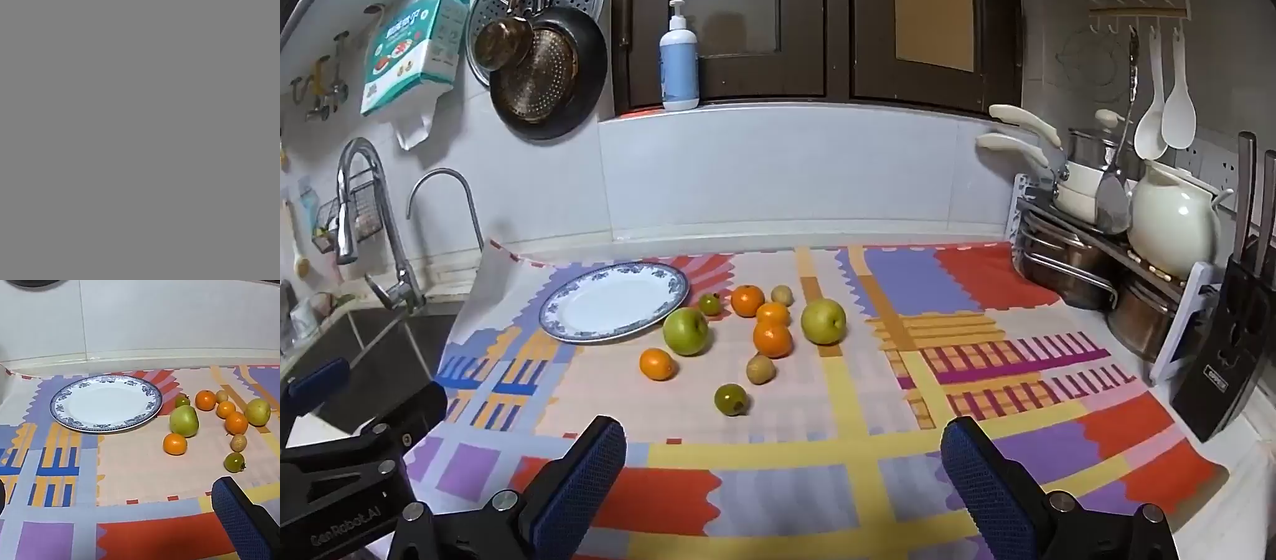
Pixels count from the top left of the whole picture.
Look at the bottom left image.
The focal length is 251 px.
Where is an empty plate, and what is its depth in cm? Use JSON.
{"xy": [66, 411], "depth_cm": 46.6}
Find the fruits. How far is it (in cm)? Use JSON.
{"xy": [236, 423], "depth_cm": 36.4}
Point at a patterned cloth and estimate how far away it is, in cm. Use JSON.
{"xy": [152, 537], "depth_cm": 24.0}
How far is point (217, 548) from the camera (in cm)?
21.5
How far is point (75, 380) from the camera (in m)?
0.584
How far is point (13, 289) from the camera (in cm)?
50.9
